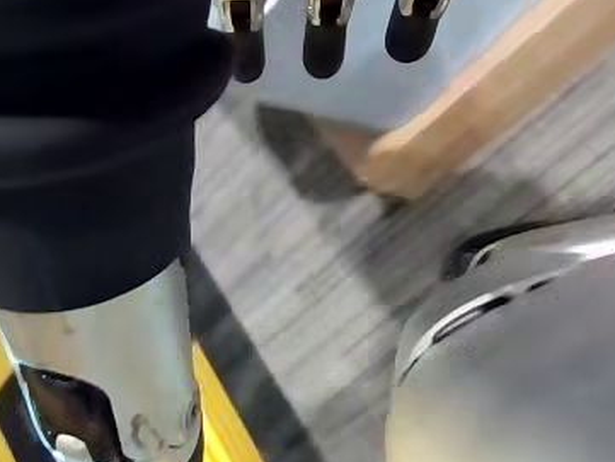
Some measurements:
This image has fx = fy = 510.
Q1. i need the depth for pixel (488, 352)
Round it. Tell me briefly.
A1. About 0.15 m.

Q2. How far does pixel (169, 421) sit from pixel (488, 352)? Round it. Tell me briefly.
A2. They're about 0.10 m apart.

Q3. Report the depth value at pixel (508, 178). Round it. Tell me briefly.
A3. 0.59 m or so.

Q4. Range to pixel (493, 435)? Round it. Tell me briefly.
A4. That's 0.12 m.

